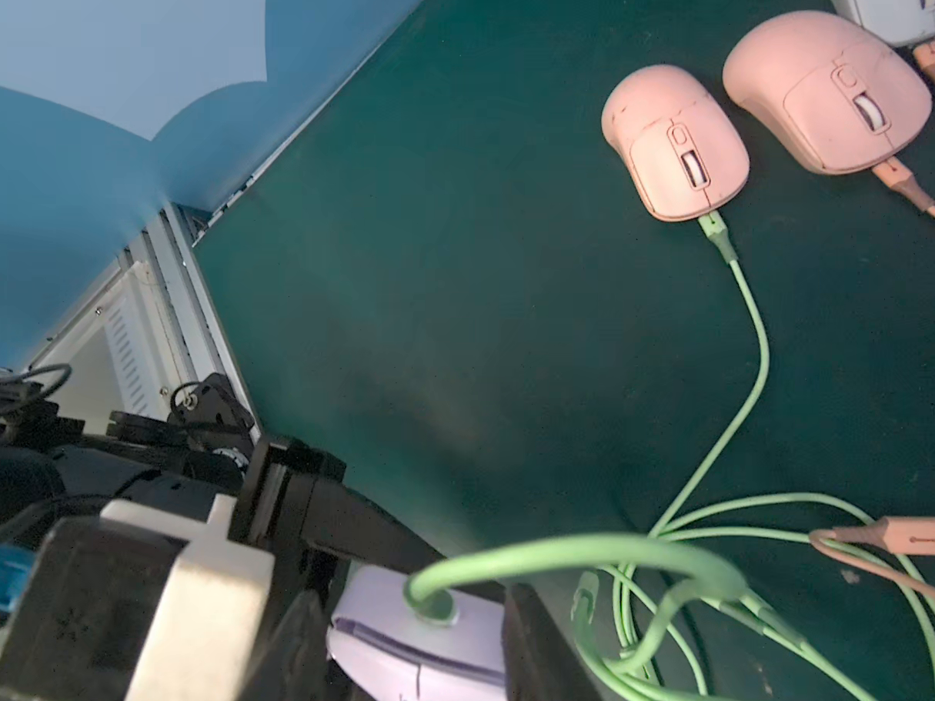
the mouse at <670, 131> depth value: 31.1 centimetres
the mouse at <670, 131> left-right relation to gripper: right
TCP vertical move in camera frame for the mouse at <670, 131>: up
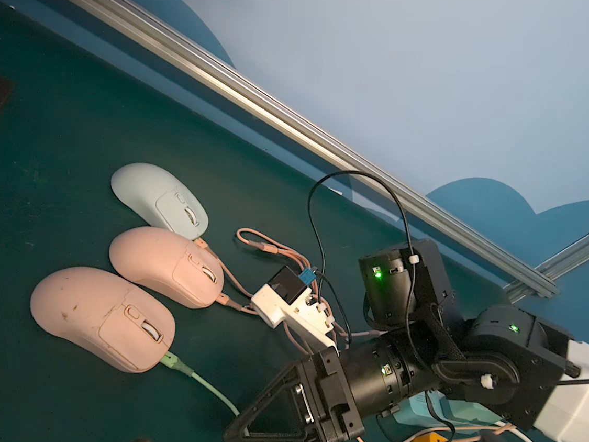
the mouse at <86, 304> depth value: 26.3 centimetres
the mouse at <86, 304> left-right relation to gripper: left
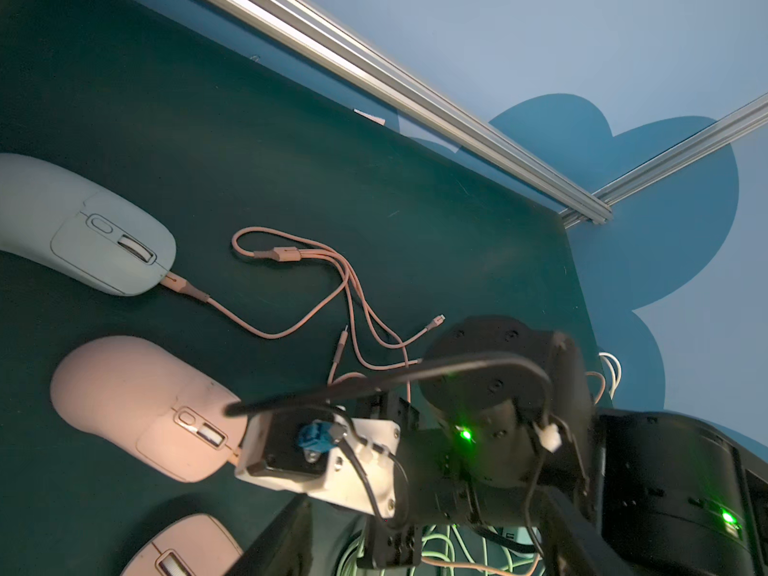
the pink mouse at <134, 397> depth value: 17.7 centimetres
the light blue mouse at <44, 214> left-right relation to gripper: left
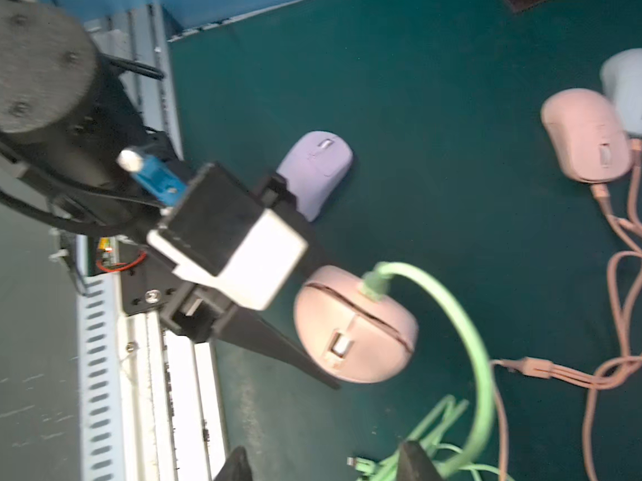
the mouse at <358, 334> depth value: 18.4 centimetres
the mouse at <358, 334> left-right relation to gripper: right
